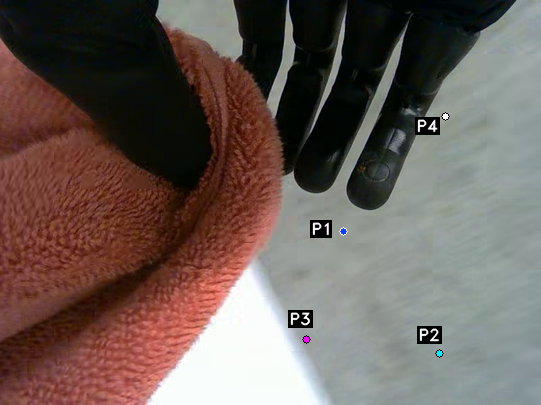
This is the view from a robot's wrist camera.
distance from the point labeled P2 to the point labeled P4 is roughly 0.39 meters
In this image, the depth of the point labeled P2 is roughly 0.53 meters.
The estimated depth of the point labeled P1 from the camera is 0.60 meters.
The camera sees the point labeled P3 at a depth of 0.60 meters.
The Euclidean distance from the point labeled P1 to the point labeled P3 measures 0.21 meters.
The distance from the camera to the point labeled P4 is 0.55 meters.
